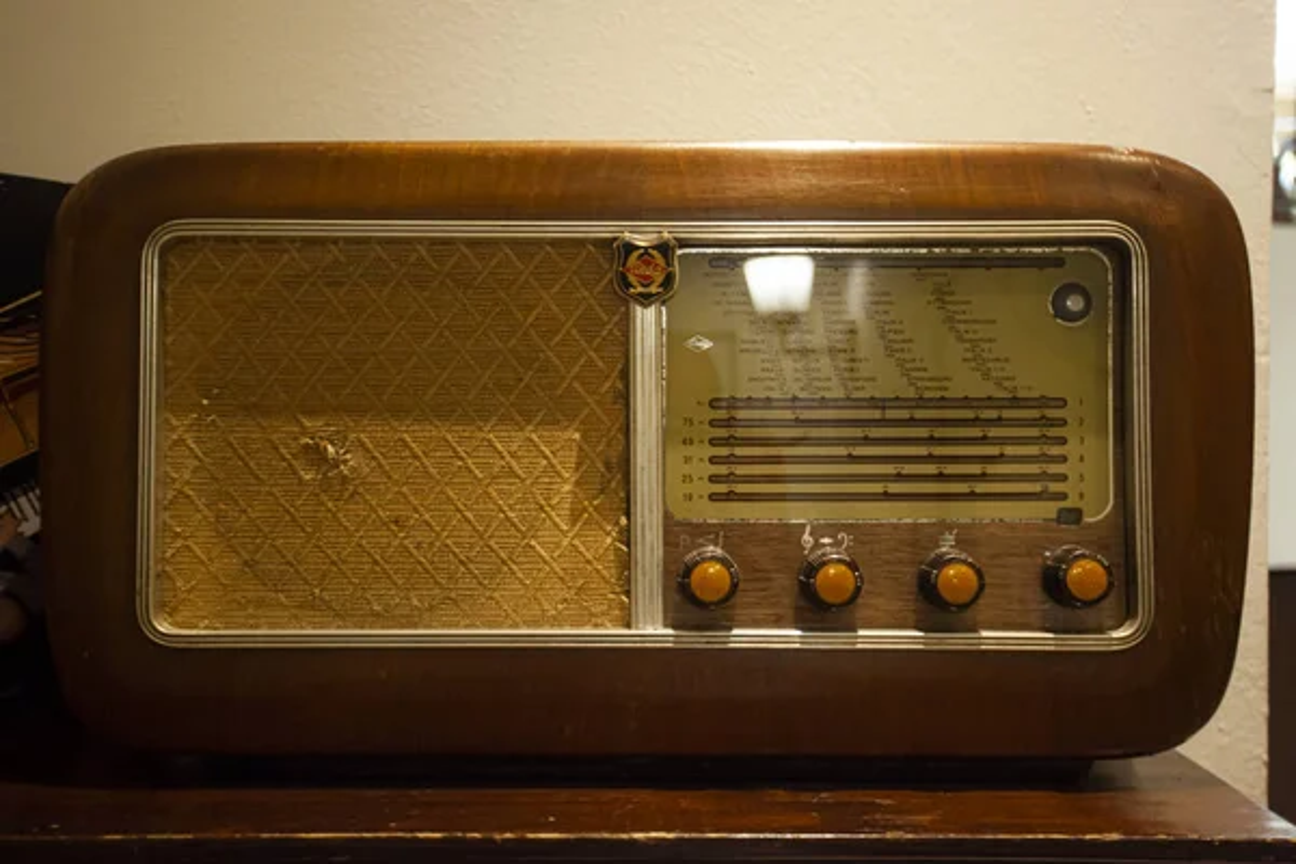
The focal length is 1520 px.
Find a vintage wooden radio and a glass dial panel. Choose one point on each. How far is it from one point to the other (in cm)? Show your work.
Vintage wooden radio: pixel (649, 448), depth ≈ 70.7 cm
Glass dial panel: pixel (891, 385), depth ≈ 71.4 cm
Difference across the image ≈ 11.7 cm
Depth difference = 71.4 - 70.7 = 0.7 cm
Total distance = sqrt(difference across the image^2 + depth difference^2) = sqrt(11.7^2 + 0.7^2) = 11.7 cm
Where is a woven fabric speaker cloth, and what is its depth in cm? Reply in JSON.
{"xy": [389, 435], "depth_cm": 71.2}
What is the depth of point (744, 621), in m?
0.70
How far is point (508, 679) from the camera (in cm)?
69.9
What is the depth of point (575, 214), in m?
0.70
